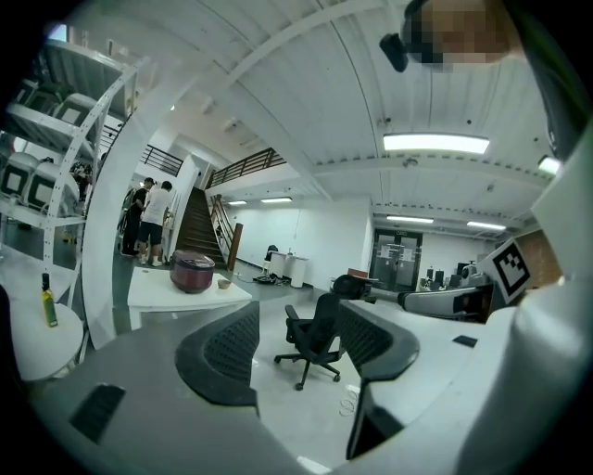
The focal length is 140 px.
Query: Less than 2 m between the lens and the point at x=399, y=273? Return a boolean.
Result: False
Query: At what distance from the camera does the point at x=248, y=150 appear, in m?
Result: 7.343
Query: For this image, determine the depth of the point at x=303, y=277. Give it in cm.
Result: 339.0
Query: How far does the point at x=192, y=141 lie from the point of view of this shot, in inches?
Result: 195.8
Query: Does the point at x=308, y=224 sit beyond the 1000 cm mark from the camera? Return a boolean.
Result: False
